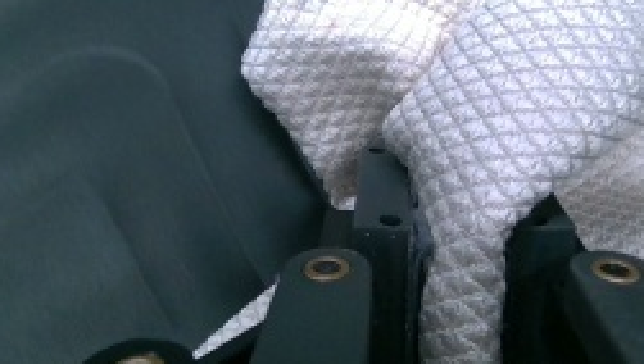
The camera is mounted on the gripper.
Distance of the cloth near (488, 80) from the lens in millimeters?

About 85mm

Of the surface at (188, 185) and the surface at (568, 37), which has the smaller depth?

The surface at (568, 37)

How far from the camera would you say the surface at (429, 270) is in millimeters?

About 86mm

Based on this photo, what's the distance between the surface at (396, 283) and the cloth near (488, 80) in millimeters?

About 34mm

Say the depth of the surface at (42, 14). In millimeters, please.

About 205mm

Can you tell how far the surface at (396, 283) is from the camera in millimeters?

About 81mm

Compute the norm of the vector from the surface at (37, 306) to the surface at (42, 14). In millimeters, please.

About 100mm

